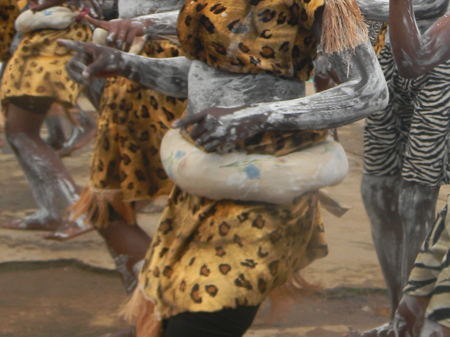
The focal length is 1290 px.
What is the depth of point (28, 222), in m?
5.153
